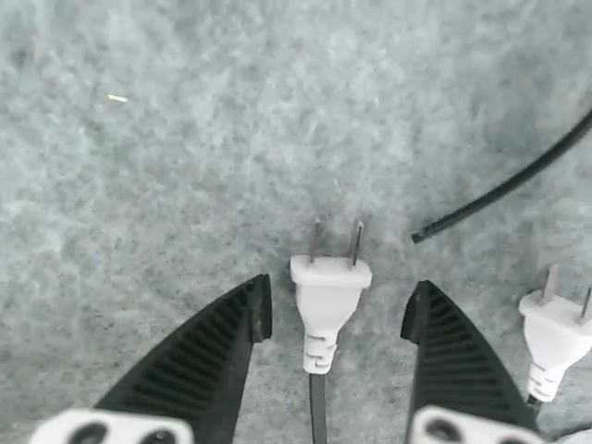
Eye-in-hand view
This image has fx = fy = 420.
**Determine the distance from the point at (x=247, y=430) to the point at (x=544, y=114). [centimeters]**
About 14.7 centimeters

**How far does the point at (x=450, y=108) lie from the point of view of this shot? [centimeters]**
About 11.8 centimeters

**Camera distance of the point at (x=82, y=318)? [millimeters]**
About 130 millimeters

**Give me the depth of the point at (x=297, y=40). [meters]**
About 0.107 meters

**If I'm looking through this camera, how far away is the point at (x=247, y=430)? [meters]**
About 0.158 meters

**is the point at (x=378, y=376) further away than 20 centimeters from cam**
No

